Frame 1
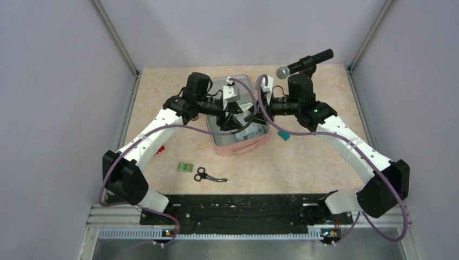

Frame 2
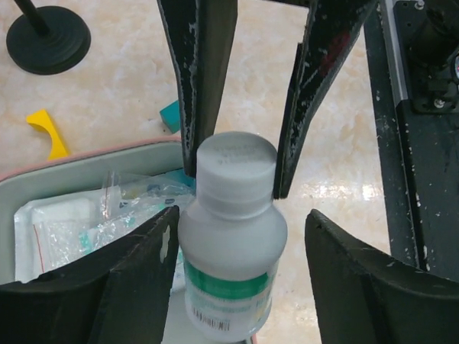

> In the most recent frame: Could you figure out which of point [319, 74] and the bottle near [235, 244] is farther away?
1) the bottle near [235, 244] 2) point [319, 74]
1
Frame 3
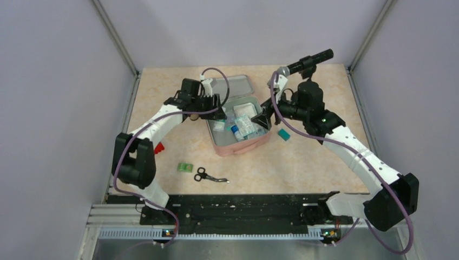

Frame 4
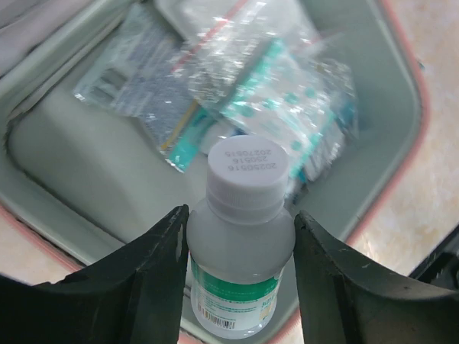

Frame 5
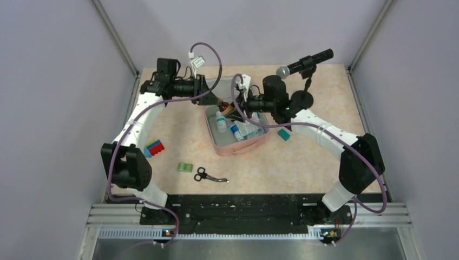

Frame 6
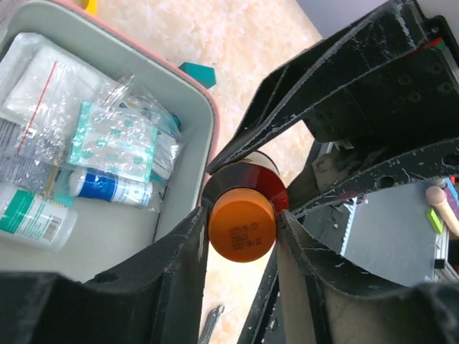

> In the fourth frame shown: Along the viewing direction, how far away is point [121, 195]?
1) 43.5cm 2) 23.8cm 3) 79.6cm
2
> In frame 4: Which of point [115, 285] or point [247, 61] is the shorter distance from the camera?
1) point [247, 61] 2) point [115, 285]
2
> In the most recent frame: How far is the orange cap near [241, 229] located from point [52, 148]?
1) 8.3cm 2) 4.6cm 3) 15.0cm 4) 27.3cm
4
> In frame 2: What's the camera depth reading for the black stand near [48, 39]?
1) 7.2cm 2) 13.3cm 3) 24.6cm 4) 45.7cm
4
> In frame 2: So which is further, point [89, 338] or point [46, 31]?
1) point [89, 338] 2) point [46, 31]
2
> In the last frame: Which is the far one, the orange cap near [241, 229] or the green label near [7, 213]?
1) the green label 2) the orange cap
1
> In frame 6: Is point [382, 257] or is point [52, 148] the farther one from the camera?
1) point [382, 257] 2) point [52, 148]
1
